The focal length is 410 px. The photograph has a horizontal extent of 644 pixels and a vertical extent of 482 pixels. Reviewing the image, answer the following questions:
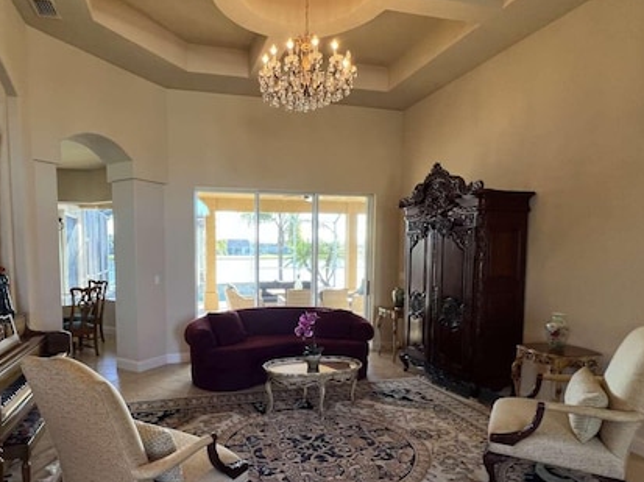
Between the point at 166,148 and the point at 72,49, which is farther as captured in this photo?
the point at 166,148

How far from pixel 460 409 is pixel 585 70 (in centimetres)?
322

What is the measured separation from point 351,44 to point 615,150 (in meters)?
3.01

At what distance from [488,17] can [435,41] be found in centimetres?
88

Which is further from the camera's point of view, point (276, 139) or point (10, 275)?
point (276, 139)

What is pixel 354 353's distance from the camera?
4.93 metres

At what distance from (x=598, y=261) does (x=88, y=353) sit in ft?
20.8

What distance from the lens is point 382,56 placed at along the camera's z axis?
5.83 m

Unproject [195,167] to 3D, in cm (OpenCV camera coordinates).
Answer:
(-177, -99, 561)

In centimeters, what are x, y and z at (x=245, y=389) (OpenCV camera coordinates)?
(-87, 167, 443)

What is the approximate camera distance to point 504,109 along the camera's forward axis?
500 centimetres

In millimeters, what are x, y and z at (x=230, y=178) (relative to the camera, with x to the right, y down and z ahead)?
(-1339, -860, 5834)

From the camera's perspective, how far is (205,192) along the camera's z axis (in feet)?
19.2

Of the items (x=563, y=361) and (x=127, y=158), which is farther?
(x=127, y=158)

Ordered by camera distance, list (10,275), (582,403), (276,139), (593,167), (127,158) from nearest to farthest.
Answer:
(582,403)
(10,275)
(593,167)
(127,158)
(276,139)

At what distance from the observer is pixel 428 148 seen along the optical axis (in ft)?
20.7

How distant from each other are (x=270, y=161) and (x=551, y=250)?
3625 mm

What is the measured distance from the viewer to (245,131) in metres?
5.93

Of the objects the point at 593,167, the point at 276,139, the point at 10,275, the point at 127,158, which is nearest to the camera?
the point at 10,275

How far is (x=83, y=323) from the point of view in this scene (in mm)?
5661

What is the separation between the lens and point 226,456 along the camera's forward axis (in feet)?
6.75

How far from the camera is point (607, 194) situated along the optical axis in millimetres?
3870

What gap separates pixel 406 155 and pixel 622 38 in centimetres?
318
